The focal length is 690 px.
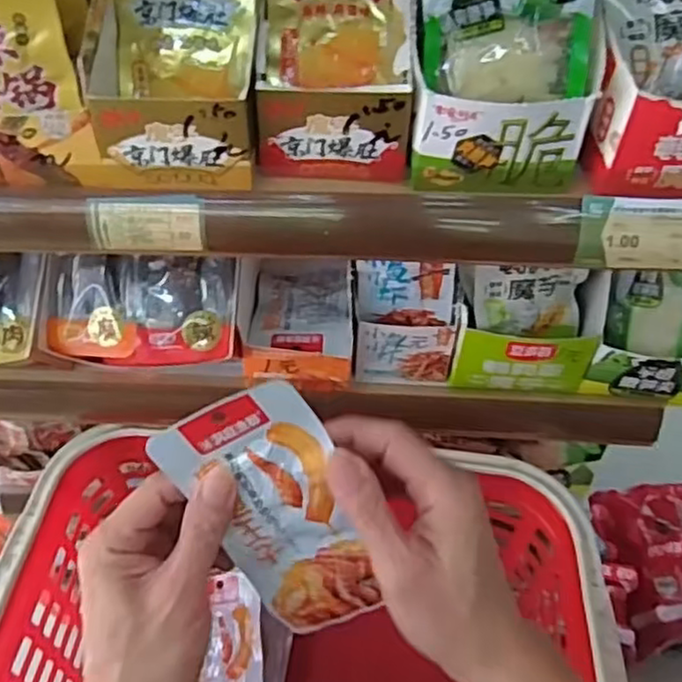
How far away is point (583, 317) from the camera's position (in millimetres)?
535

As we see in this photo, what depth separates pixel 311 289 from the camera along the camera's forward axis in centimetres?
57.3

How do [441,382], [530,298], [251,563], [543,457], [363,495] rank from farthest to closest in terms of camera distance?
[543,457], [441,382], [530,298], [251,563], [363,495]

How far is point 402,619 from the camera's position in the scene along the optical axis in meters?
0.339

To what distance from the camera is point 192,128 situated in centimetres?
35.1

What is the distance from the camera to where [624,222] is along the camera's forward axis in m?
0.380

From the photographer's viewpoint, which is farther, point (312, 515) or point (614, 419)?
point (614, 419)

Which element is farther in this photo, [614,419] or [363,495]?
[614,419]

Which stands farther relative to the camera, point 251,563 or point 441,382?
point 441,382

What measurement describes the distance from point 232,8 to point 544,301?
29.3cm

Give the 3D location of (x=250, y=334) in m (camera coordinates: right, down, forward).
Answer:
(-0.072, -0.008, 0.538)

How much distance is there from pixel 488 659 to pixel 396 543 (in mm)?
70

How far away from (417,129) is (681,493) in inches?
41.96

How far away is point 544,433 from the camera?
618mm

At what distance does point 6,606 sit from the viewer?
19.91 inches

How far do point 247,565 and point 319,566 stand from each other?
0.125 ft

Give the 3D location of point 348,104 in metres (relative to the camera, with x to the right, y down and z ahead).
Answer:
(0.003, -0.126, 0.352)

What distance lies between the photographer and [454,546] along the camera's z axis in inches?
13.39

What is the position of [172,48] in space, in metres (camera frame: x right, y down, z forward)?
(-0.097, -0.167, 0.372)

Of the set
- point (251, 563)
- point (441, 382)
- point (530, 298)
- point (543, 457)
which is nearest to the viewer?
point (251, 563)

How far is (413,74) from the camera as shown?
1.146ft

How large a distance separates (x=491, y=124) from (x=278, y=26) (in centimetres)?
13.2

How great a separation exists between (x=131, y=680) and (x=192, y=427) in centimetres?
11.3
